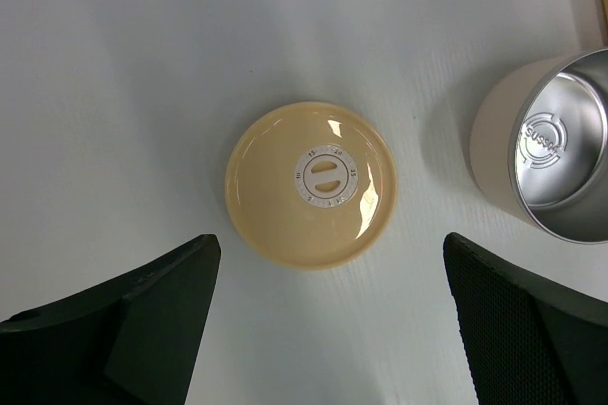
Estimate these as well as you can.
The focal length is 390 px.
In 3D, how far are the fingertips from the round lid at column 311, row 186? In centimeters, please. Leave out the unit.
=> 11.5
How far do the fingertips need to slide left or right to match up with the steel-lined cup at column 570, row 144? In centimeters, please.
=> right: 17.7
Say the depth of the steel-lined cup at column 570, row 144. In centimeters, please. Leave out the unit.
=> 28.3
